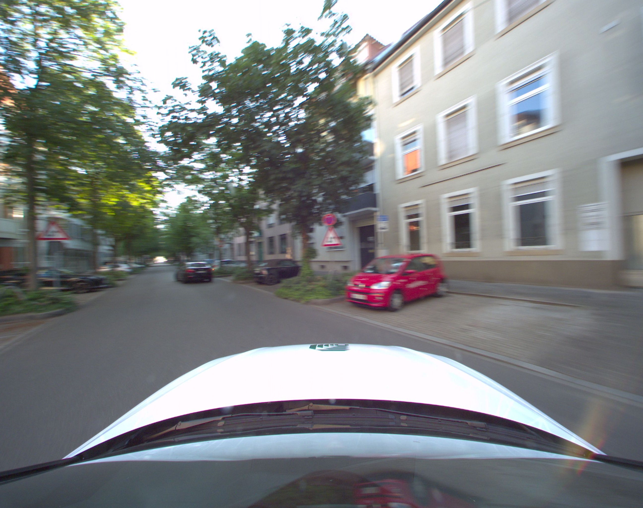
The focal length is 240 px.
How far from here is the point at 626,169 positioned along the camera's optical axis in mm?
7067

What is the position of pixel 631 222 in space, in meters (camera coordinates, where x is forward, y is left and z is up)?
(6.96, -8.85, 0.86)

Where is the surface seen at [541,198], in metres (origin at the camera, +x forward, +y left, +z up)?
(8.31, -7.46, 1.84)

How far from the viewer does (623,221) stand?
7174mm

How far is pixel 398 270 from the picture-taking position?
22.1 ft

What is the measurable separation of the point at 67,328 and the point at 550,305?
12.2 meters

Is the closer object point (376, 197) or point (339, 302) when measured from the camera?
point (339, 302)

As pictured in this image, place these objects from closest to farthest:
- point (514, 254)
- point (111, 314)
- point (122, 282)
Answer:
point (111, 314)
point (514, 254)
point (122, 282)

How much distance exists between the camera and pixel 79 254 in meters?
34.3

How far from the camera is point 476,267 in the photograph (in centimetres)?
989

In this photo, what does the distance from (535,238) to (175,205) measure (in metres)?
42.2

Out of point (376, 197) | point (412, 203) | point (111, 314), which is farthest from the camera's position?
point (376, 197)

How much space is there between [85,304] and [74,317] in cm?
307

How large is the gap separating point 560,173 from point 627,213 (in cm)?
204

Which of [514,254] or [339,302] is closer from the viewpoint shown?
[339,302]

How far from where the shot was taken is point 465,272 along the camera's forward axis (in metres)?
10.2

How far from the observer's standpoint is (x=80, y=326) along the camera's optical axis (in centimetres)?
616

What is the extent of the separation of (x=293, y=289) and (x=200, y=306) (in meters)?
3.14

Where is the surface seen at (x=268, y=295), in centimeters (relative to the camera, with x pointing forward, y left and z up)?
(1003, 241, -176)

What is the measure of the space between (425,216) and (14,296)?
15.6 metres

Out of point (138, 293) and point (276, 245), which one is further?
point (276, 245)

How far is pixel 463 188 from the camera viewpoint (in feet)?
33.7

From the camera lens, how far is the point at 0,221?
50.6 ft
